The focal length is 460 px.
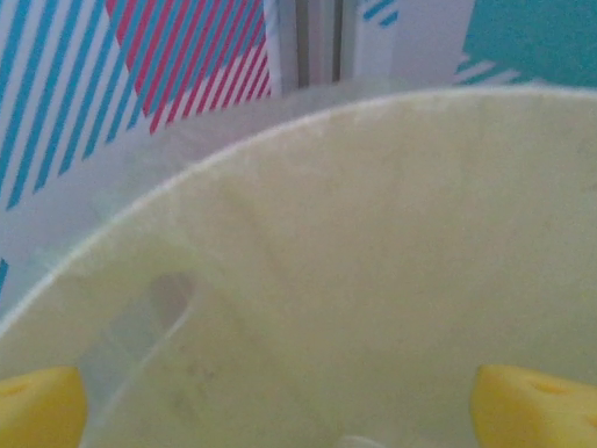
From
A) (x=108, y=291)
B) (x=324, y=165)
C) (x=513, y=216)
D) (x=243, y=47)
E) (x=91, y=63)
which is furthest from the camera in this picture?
(x=243, y=47)

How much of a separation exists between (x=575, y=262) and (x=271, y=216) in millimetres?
109

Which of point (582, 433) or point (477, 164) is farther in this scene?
point (477, 164)

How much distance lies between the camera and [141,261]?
0.374ft

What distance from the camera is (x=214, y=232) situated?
12.6 centimetres

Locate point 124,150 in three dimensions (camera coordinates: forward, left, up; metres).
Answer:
(0.214, 0.083, 0.035)

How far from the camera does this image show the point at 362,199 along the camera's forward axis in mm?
150

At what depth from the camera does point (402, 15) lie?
24.0cm

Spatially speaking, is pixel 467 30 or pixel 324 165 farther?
pixel 467 30

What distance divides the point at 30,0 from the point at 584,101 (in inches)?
6.96

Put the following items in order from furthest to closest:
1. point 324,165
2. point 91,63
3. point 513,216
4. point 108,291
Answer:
point 91,63
point 513,216
point 324,165
point 108,291

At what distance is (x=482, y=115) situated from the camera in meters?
0.134

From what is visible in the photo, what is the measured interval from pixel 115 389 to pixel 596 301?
0.167m

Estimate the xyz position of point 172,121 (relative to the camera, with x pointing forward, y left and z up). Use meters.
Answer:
(0.230, 0.065, 0.053)

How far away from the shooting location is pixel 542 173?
14.3cm

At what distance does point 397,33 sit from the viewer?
249mm

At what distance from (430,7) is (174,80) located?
13.2cm

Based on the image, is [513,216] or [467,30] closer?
[513,216]

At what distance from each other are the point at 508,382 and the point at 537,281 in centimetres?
10.8

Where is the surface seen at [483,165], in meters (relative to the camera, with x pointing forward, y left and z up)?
(0.144, -0.057, 0.018)

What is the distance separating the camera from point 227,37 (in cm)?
23.1

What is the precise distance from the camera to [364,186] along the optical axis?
0.482 feet

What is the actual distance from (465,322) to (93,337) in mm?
155
